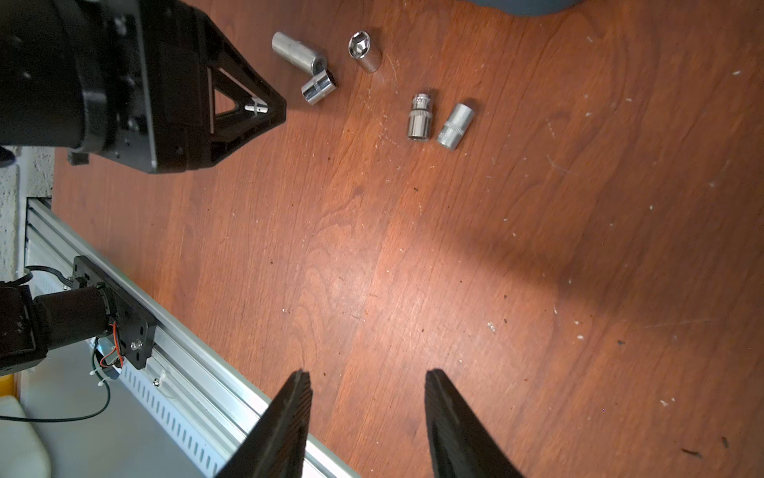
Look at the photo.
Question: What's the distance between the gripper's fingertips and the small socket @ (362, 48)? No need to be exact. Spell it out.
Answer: One hundred eighty-nine millimetres

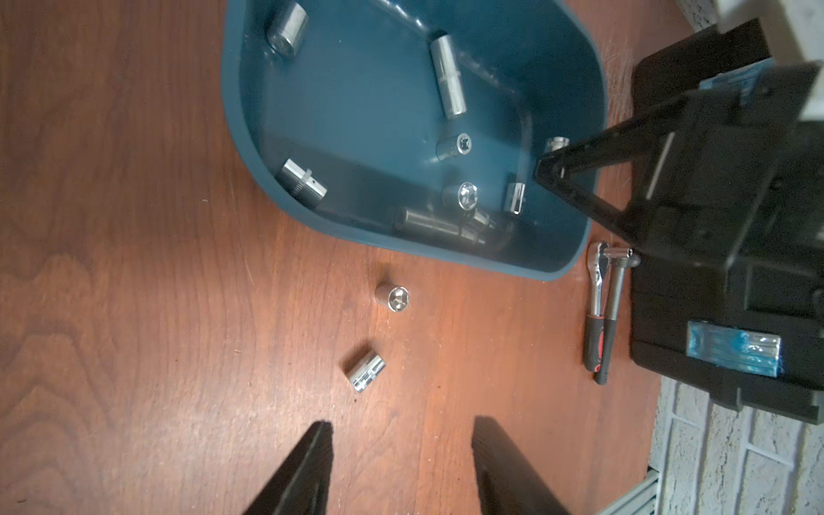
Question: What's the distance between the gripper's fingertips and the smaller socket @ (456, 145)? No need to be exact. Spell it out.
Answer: One hundred seventy-two millimetres

